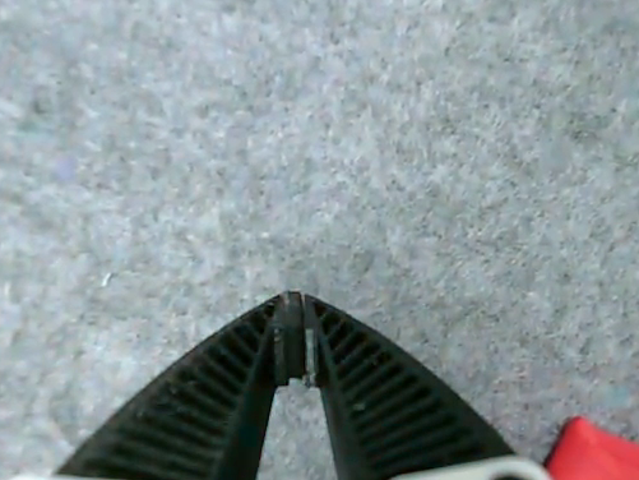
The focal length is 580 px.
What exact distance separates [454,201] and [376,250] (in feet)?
0.07

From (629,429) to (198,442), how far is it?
11.7 centimetres

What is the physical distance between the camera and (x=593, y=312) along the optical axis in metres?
0.14

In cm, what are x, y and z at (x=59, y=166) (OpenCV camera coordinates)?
(-5.2, -1.5, 11.6)

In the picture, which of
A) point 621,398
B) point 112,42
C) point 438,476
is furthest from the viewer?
point 621,398

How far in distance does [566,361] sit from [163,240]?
0.10 meters

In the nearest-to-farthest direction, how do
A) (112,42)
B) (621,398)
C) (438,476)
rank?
(438,476), (112,42), (621,398)

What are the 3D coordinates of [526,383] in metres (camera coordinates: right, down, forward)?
(0.050, 0.035, 0.142)

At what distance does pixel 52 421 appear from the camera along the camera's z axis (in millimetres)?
128

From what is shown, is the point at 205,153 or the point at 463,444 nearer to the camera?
the point at 463,444

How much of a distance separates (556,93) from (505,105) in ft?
0.04

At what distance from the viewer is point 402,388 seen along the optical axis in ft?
0.31

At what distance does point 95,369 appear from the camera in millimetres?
127

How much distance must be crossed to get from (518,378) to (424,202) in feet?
0.17

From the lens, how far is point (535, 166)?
130 millimetres

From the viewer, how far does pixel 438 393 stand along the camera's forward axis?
0.09m

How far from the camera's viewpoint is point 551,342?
141mm

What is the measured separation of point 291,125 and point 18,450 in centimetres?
9.1

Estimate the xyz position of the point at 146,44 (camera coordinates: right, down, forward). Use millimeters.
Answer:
(-34, -38, 113)

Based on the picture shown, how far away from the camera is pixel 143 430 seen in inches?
3.48

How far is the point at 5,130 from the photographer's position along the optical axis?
114 millimetres

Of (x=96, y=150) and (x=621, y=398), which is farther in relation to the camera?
(x=621, y=398)

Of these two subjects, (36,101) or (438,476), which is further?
(36,101)
